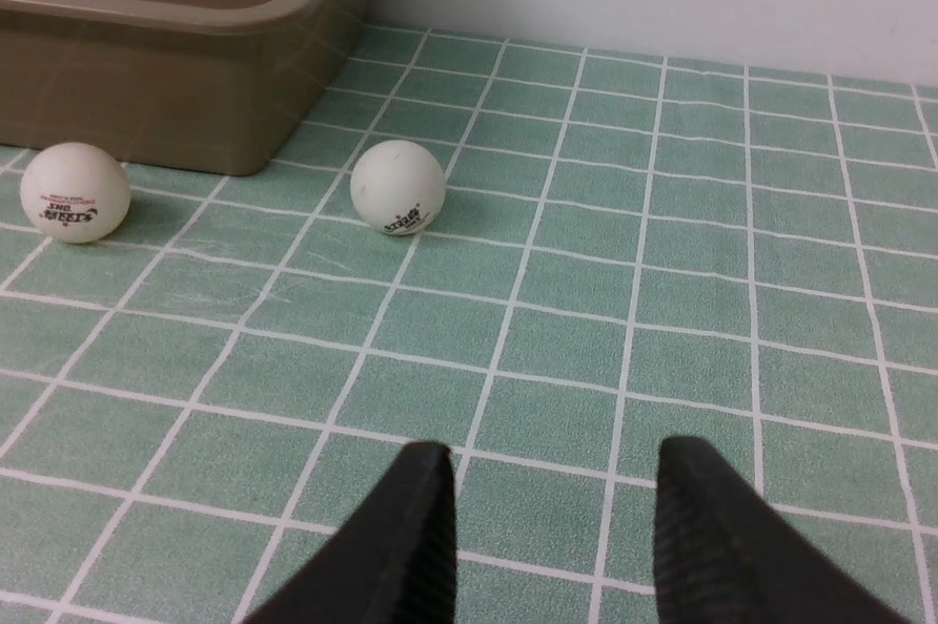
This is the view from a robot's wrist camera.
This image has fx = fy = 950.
Input: Do you know how wide the plain ball near (396,189) is?
[A] 131mm
[B] 88mm
[C] 39mm
[D] 59mm
Output: C
